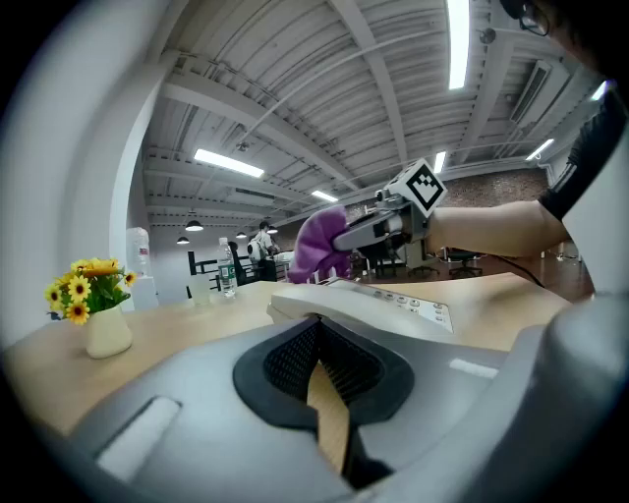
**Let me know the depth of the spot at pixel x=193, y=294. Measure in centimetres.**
42.6 centimetres.

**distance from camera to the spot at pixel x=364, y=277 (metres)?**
3.655 metres.

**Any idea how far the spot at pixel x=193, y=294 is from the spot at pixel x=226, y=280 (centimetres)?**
13.6 centimetres.

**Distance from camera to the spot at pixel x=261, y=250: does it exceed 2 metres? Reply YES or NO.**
YES.

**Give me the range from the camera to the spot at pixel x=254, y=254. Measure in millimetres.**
2593 millimetres.

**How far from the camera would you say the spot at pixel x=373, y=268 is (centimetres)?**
393.9 centimetres.

